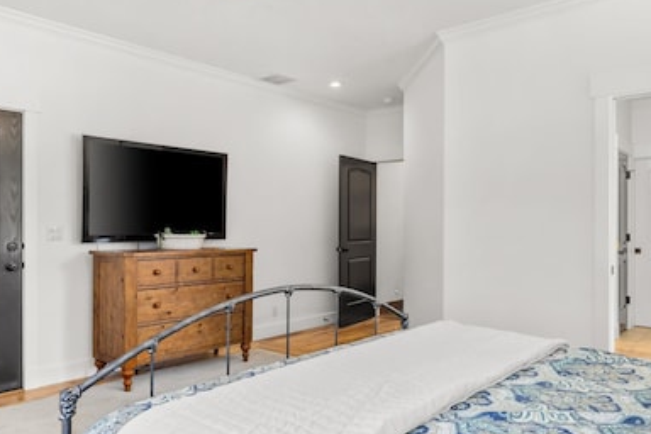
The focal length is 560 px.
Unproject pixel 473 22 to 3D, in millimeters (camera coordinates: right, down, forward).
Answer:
(1053, -1373, 3970)

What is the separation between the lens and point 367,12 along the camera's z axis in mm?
3755

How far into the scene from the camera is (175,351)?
4.15 meters

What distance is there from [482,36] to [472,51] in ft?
0.41

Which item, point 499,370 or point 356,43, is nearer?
point 499,370

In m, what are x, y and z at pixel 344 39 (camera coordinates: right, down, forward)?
(0.15, -1.35, 4.27)

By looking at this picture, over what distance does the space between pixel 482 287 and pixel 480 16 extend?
1.90 m

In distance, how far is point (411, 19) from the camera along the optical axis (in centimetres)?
389

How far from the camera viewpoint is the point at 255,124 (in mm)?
5497

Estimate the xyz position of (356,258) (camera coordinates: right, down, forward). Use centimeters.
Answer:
(36, 48, 639)

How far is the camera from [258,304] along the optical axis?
18.0ft

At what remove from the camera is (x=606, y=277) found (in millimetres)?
3436

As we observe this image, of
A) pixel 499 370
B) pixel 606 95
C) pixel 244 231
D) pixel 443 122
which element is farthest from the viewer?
pixel 244 231

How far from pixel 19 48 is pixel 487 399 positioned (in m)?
3.83

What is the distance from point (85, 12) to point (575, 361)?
3641 millimetres

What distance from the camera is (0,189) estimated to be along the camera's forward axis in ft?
12.4

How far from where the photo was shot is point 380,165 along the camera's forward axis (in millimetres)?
7037

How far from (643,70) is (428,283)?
2.23 meters

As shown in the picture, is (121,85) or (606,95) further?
(121,85)

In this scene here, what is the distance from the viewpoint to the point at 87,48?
4.24 meters

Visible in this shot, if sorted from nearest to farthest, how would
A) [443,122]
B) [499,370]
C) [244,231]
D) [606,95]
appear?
1. [499,370]
2. [606,95]
3. [443,122]
4. [244,231]

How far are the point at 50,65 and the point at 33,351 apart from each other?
6.74ft

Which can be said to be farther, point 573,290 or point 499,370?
point 573,290
